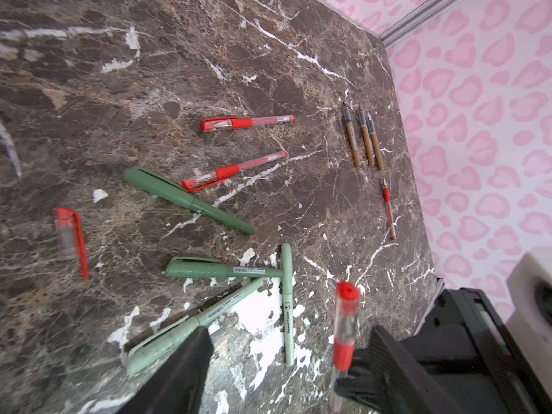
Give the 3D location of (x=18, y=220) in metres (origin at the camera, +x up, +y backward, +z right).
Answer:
(-0.008, -0.165, -0.173)

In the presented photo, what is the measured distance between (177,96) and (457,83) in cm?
72.4

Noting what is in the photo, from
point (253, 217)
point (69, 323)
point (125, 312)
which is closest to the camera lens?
point (69, 323)

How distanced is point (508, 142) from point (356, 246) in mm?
512

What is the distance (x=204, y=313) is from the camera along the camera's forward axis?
224 millimetres

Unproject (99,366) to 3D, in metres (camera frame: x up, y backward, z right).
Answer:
(-0.111, -0.180, -0.131)

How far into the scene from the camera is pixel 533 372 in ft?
0.370

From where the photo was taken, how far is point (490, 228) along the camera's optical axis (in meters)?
0.618

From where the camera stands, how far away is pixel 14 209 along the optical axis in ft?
0.541

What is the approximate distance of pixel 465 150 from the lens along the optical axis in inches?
24.50

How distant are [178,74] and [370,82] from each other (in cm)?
48.6

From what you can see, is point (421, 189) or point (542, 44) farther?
point (421, 189)

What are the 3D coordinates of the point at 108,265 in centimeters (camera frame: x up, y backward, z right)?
(-4.4, -19.2, -13.2)

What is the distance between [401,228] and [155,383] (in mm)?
605

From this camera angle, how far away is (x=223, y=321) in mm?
245

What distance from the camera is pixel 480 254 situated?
0.648 m

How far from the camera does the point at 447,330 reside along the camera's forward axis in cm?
13.4

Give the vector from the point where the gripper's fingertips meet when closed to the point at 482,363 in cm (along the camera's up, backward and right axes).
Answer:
(-2.8, -2.5, 10.7)

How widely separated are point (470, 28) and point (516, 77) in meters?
0.163

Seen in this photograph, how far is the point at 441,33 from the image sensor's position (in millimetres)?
605

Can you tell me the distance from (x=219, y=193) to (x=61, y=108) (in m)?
0.140

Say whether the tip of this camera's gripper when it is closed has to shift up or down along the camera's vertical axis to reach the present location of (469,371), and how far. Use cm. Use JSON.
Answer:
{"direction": "down", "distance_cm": 3.6}

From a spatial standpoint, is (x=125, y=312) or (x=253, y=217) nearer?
(x=125, y=312)

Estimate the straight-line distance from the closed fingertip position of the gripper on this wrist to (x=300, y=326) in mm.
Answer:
240

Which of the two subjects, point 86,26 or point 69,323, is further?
point 86,26

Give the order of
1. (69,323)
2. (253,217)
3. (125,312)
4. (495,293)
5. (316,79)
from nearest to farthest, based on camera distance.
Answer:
(69,323)
(125,312)
(253,217)
(316,79)
(495,293)

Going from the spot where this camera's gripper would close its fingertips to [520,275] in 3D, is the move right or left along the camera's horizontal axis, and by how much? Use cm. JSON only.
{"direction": "right", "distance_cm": 11.2}
